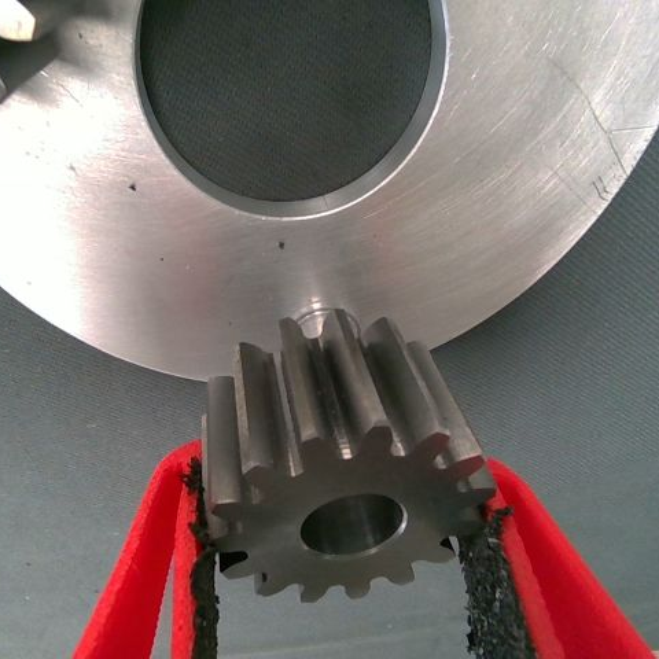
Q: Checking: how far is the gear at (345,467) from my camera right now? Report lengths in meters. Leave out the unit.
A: 0.068
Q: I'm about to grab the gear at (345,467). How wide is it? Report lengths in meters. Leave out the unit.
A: 0.036
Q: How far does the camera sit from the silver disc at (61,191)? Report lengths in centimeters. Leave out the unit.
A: 9.2
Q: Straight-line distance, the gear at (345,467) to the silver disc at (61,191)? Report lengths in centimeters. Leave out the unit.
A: 6.6
